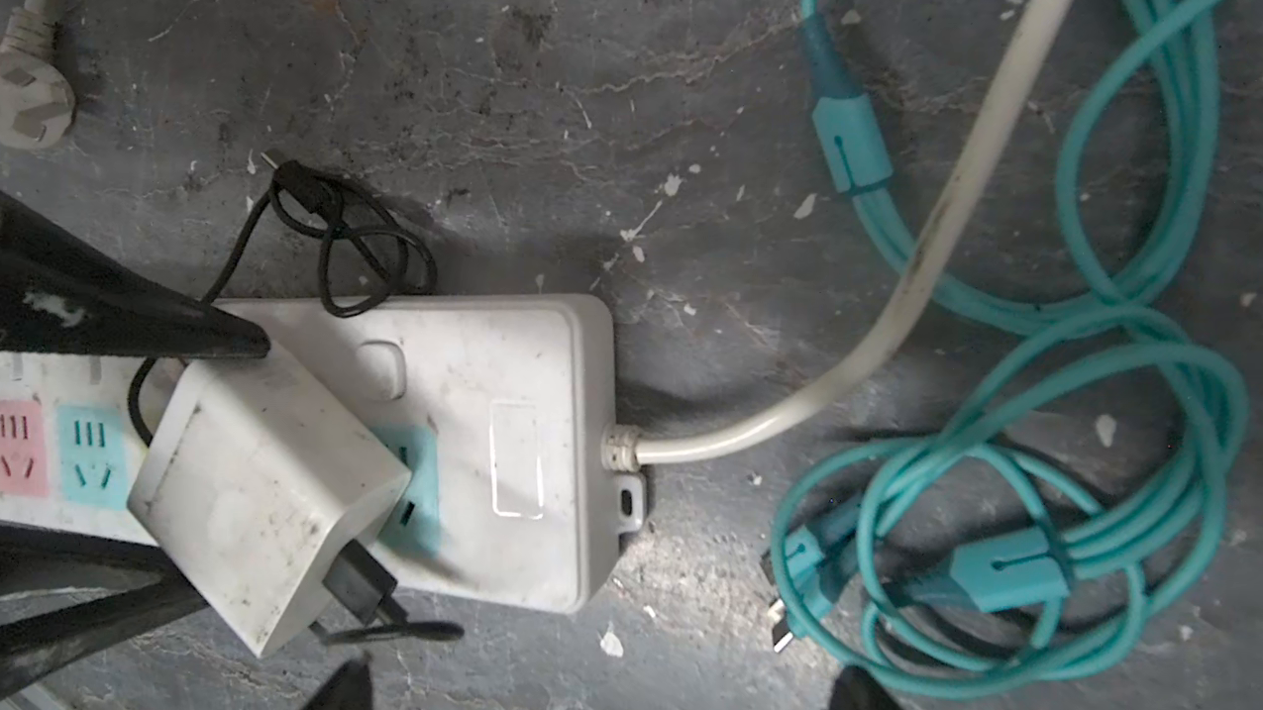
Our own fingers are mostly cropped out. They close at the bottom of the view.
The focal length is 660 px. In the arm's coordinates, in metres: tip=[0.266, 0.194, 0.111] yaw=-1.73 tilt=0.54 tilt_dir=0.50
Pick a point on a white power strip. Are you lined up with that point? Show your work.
White power strip: pixel (517, 378)
Going straight down, the gripper lands at: (721, 485)
Gap right in the image ≈ -0.047 m
Gap up in the image ≈ 0.030 m
Image right, in the arm's axes = (cos(yaw), sin(yaw)) = (cos(-1.73), sin(-1.73)) = (-0.159, -0.987)
Image up, in the arm's axes = (-sin(yaw), cos(yaw)) = (0.987, -0.159)
Move = gap right * image right + gap up * image up = -0.047 * (-0.159, -0.987) + 0.030 * (0.987, -0.159) = (0.037, 0.042) m
Goal = tip + move = (0.266, 0.194) + (0.037, 0.042) = (0.303, 0.236) m
Length of the move = sqrt(0.037^2 + 0.042^2) = 0.056 m
Lined up (within 0.02 m)? 0.056 >= 0.02, so no
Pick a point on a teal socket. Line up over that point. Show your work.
Teal socket: pixel (415, 502)
Going straight down, the gripper lands at: (721, 485)
Gap right in the image ≈ -0.080 m
Gap up in the image ≈ -0.004 m
Image right, in the arm's axes = (cos(yaw), sin(yaw)) = (cos(-1.73), sin(-1.73)) = (-0.159, -0.987)
Image up, in the arm's axes = (-sin(yaw), cos(yaw)) = (0.987, -0.159)
Move = gap right * image right + gap up * image up = -0.080 * (-0.159, -0.987) + (-0.004) * (0.987, -0.159) = (0.009, 0.080) m
Goal = tip + move = (0.266, 0.194) + (0.009, 0.080) = (0.275, 0.274) m
Length of the move = sqrt(0.009^2 + 0.080^2) = 0.081 m
Lined up to begin with (within 0.02 m)? 0.081 >= 0.02, so no
